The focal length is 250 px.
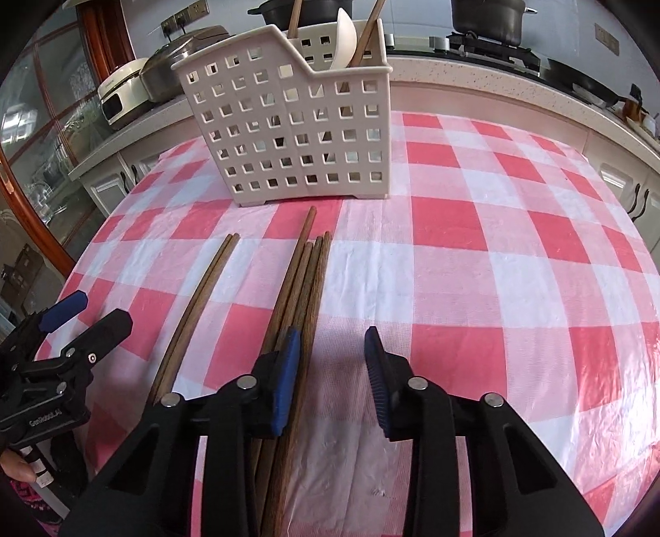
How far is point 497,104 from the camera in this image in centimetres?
27.6

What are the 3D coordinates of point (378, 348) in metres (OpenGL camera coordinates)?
(0.020, -0.031, -0.102)

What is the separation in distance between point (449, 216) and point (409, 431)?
0.163m

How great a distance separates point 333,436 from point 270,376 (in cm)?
5.1

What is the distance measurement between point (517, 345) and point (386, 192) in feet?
0.484

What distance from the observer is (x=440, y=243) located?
0.545ft

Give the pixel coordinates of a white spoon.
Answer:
(346, 37)

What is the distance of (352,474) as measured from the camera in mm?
92

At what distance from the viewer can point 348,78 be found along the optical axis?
0.123 meters

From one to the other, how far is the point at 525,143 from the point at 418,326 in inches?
13.66

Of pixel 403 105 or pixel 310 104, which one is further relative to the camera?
pixel 403 105

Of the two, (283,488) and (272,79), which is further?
(272,79)

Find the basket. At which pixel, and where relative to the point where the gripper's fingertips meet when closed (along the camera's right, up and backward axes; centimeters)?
(288,120), offset (-3.1, 14.2, -2.3)

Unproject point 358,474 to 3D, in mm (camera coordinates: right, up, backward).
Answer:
(12, -94, -91)

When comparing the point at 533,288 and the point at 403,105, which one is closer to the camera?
the point at 533,288

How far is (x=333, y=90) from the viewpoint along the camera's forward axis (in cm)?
13.1

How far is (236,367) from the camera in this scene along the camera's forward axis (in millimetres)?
133

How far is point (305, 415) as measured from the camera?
0.112 meters

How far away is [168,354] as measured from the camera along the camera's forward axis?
0.141 metres
